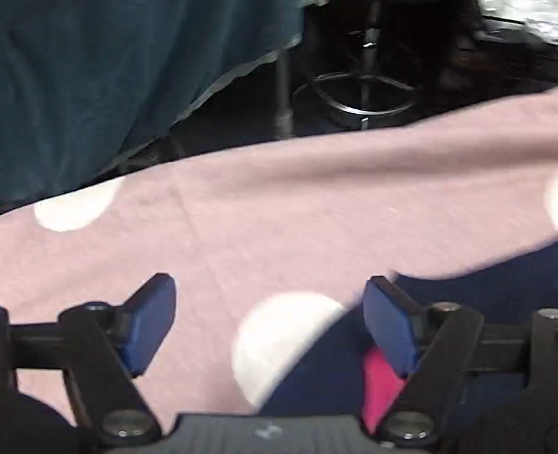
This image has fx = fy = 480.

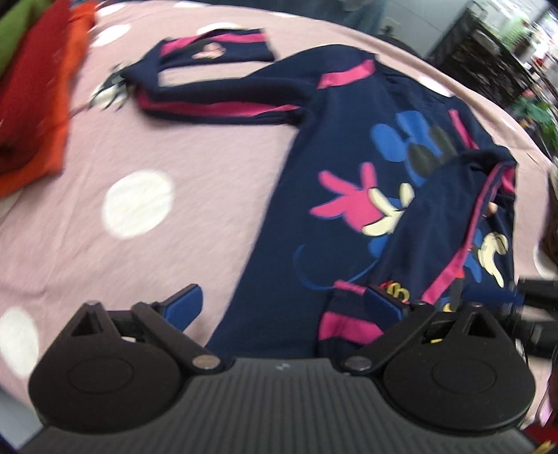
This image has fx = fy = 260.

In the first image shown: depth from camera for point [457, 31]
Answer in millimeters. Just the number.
828

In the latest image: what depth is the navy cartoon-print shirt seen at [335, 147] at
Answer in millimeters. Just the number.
280

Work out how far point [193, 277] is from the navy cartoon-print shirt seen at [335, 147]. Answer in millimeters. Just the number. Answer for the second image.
203

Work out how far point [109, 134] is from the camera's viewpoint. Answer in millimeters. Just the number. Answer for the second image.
239

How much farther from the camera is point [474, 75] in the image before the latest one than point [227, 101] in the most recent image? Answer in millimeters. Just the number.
611

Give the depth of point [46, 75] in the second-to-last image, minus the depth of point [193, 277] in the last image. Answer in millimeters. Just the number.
404

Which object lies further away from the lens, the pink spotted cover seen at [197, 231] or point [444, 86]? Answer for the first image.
point [444, 86]

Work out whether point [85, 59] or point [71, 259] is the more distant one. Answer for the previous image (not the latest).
point [85, 59]

